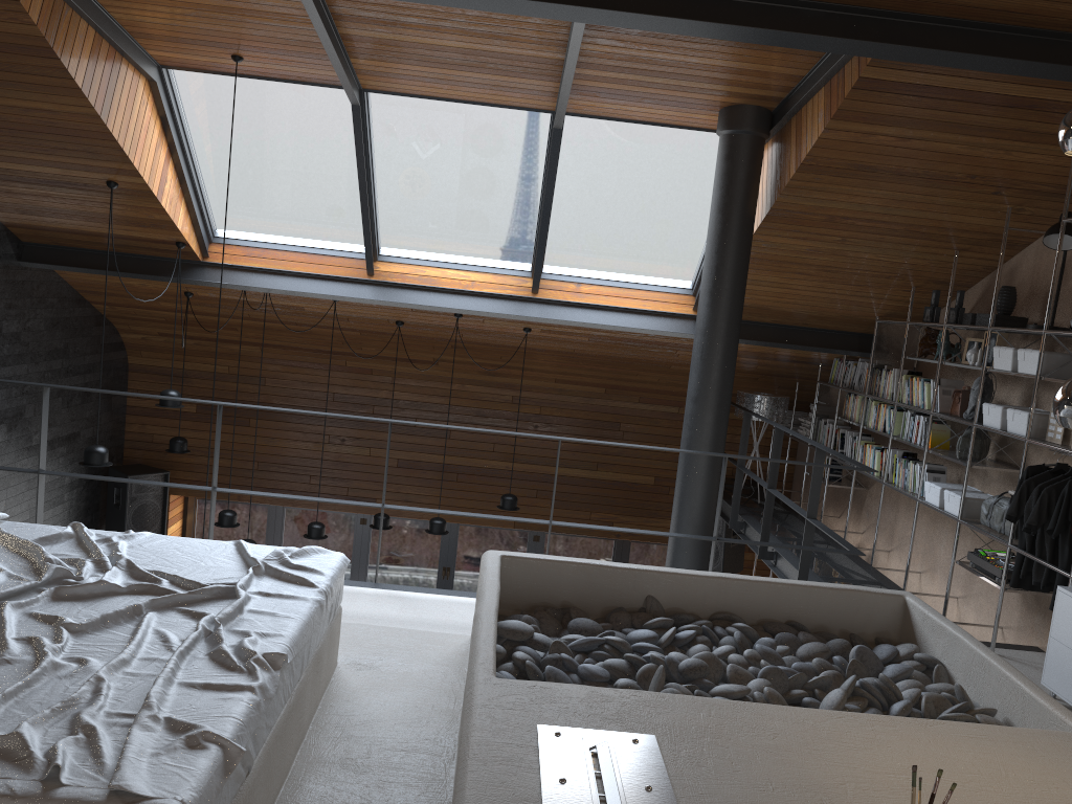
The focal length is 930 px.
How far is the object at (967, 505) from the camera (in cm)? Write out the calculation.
Edge pixels: (943, 494), (990, 494)
Real size ≈ 28.7 cm
Apparent size = 990 - 943 = 47 px
Distance from the camera = focal length · real size / apparent size = 930 · 28.7 / 47 = 567.9 cm
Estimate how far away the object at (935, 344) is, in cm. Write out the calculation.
Edge pixels: (919, 341), (961, 346)
Real size ≈ 29.1 cm
Apparent size = √((961 - 919)² + (346 - 341)²) = 42 px
Distance from the camera = focal length · real size / apparent size = 930 · 29.1 / 42 = 644.4 cm
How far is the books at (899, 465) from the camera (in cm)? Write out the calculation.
Edge pixels: (899, 449), (899, 486)
Real size ≈ 26.4 cm
Apparent size = 486 - 449 = 37 px
Distance from the camera = focal length · real size / apparent size = 930 · 26.4 / 37 = 663.6 cm
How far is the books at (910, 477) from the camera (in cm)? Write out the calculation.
Edge pixels: (914, 460), (914, 494)
Real size ≈ 24.1 cm
Apparent size = 494 - 460 = 34 px
Distance from the camera = focal length · real size / apparent size = 930 · 24.1 / 34 = 659.2 cm
